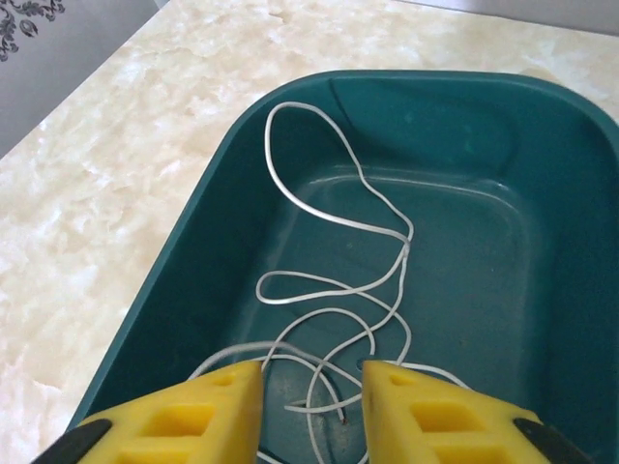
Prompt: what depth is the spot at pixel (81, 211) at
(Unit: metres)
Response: 0.281 m.

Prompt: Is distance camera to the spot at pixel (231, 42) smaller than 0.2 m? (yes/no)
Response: No.

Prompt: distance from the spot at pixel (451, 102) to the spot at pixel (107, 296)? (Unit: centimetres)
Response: 22.6 cm.

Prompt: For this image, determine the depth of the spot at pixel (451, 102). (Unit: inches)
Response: 6.8 in.

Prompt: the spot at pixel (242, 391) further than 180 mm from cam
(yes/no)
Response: No.

